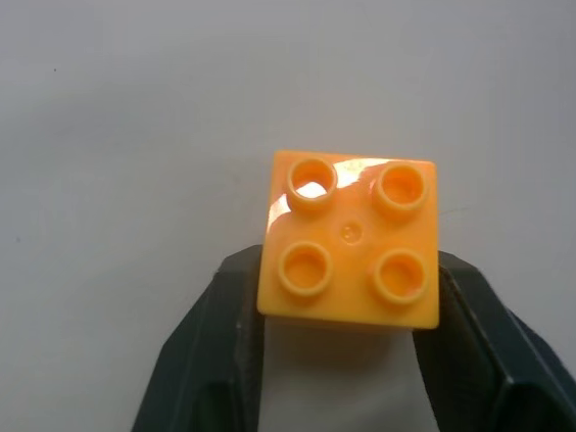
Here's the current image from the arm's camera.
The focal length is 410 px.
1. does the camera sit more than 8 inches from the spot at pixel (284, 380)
No.
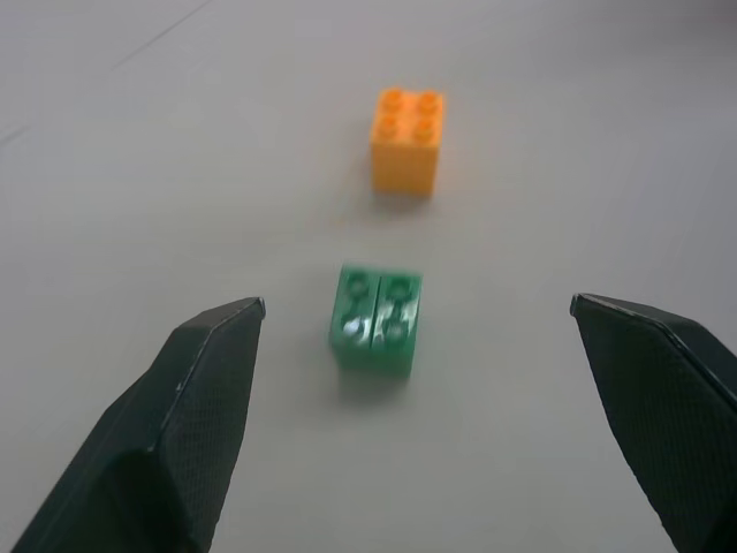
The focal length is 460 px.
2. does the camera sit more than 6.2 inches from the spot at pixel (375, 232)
Yes.
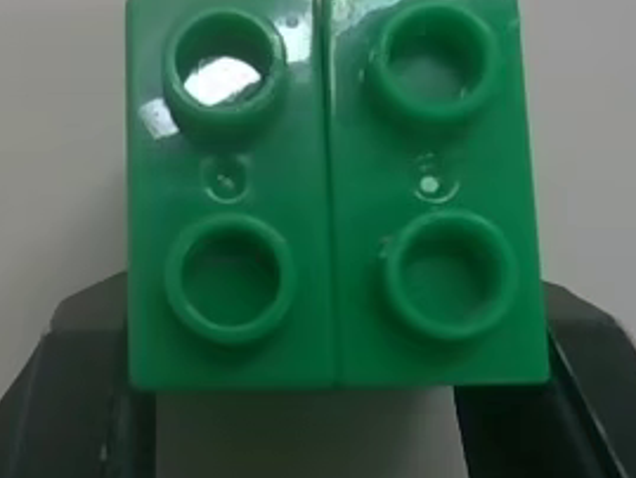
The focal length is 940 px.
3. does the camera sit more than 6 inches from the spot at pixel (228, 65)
No.
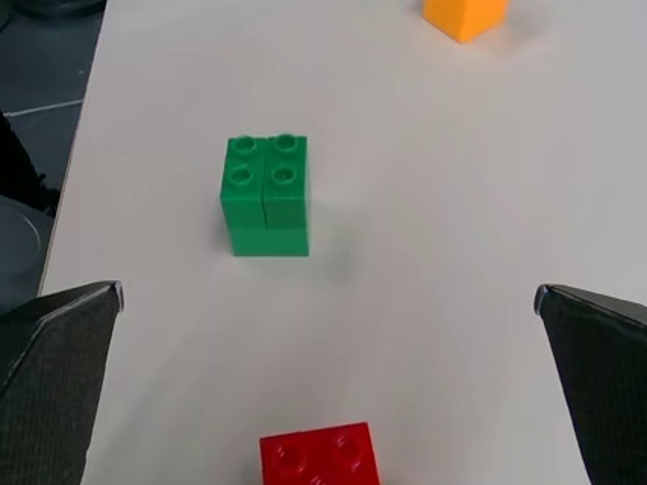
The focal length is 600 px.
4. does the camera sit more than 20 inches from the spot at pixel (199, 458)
No.
